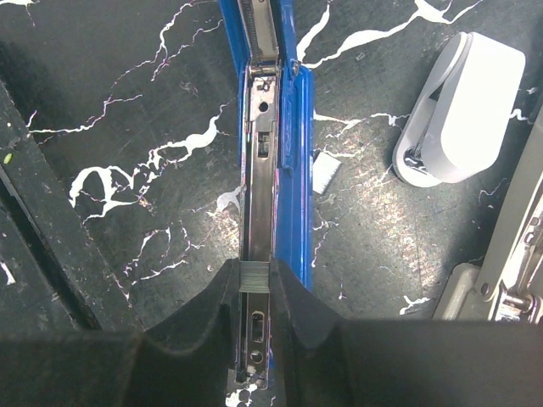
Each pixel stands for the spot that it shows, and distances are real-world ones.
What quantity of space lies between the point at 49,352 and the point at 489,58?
0.166 m

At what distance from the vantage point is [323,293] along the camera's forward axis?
189mm

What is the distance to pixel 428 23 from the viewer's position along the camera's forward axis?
0.174 meters

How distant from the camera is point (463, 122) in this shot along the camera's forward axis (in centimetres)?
13.4

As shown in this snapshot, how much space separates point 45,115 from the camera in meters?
0.189

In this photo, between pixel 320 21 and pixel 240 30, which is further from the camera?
pixel 320 21

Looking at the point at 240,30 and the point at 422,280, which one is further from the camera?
the point at 422,280

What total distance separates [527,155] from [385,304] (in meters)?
0.095

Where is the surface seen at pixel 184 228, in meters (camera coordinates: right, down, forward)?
(-0.045, 0.013, 0.190)

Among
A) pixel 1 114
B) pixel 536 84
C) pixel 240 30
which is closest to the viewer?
pixel 240 30

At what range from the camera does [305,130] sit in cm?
16.9

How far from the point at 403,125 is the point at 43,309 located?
0.713ft

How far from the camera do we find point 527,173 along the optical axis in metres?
0.162

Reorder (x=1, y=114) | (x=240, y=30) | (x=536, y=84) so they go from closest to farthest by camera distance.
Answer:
(x=240, y=30) → (x=536, y=84) → (x=1, y=114)

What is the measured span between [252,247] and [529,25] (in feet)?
0.535

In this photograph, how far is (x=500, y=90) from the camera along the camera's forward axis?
139mm

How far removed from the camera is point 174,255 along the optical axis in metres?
0.192

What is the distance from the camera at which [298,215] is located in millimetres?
179

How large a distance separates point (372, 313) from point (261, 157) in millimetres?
100

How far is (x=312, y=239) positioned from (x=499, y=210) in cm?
9.1

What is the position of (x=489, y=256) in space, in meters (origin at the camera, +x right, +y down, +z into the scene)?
(0.098, 0.024, 0.167)

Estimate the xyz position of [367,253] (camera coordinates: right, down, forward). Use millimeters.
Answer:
(48, 25, 186)

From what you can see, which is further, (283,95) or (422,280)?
(422,280)
